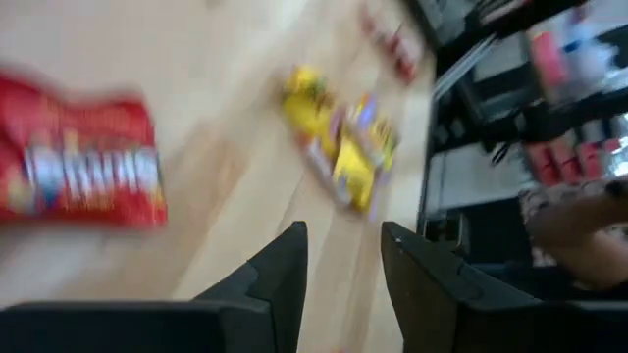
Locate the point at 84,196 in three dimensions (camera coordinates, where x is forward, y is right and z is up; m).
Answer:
(0.129, -0.095, -0.007)

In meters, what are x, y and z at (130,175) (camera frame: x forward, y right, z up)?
(0.147, -0.087, 0.002)

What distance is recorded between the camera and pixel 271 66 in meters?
0.27

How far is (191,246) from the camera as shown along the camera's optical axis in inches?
6.95

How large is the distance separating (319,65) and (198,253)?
0.22 m

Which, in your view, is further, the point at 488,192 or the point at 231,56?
the point at 488,192

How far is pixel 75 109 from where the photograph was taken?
0.14 m

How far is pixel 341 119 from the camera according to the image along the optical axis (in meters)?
0.30

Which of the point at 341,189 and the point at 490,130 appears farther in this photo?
the point at 490,130

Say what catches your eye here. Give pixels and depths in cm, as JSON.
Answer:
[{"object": "red packet", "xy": [84, 172], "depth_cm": 13.1}]

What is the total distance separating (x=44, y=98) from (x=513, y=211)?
259.9 cm

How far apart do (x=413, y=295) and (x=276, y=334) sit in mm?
37

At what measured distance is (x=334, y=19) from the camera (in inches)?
14.45

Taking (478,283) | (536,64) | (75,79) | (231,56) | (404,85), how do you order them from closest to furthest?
(478,283) → (75,79) → (231,56) → (404,85) → (536,64)

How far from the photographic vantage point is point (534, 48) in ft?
5.80

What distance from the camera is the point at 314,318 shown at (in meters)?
0.23

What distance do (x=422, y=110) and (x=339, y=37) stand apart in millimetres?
212

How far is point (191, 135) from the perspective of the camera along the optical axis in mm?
194
